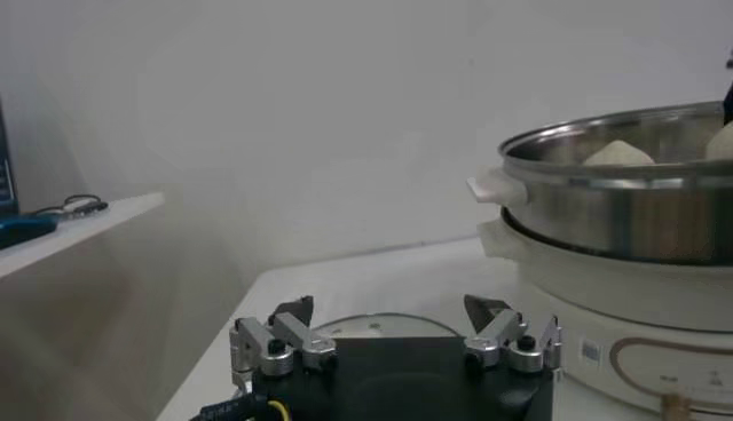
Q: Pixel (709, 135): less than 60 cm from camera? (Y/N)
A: Y
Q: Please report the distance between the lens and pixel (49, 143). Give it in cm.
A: 73.7 cm
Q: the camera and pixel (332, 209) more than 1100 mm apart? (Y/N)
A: N
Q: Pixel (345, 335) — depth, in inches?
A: 19.7 in
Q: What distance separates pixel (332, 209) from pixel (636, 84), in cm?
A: 59.3 cm
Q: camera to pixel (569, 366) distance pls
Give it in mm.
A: 337 mm
